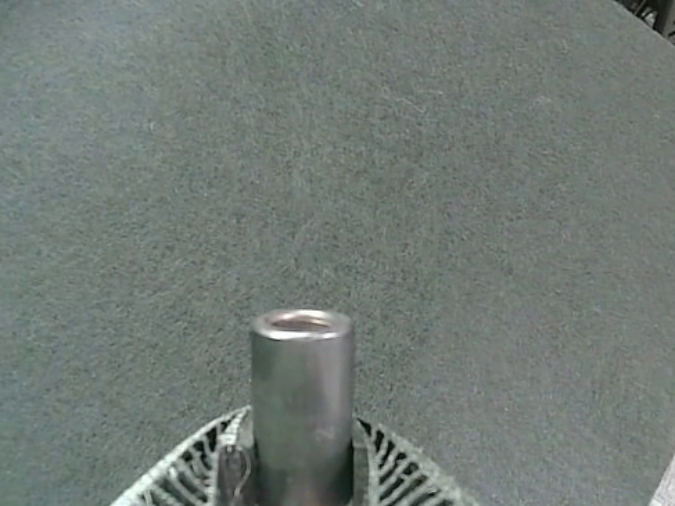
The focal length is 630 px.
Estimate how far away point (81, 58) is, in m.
0.229
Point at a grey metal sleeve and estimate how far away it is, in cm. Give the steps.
Location: (302, 401)
Edges: (250, 411), (353, 417)
Apparent size = √((353 - 250)² + (417 - 411)²) = 103 px
True size ≈ 2.0 cm
Distance from the camera = focal length · true size / apparent size = 630 · 2.0 / 103 = 12.2 cm
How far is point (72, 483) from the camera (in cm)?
16.9
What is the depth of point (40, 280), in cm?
19.0
